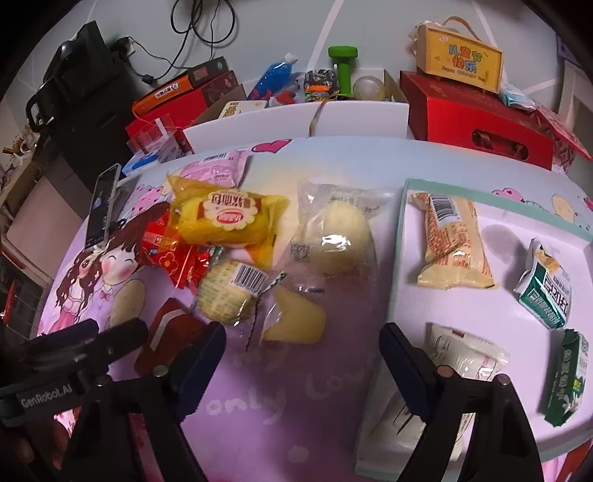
**Question:** What depth would a depth sensor at the camera report for the spot at (188, 316)? Round it. Write numbers in words.
**Answer:** seventeen centimetres

**Question:** In terms of distance to the camera, which is greater: the spot at (394, 225) or the spot at (277, 300)?
**Answer:** the spot at (394, 225)

**Question:** Quick one: depth of the spot at (480, 250)? Round it. Write numbers in words.
**Answer:** twelve centimetres

**Question:** Would the spot at (428, 329) be farther from the viewpoint than the spot at (440, 192)?
**Answer:** no

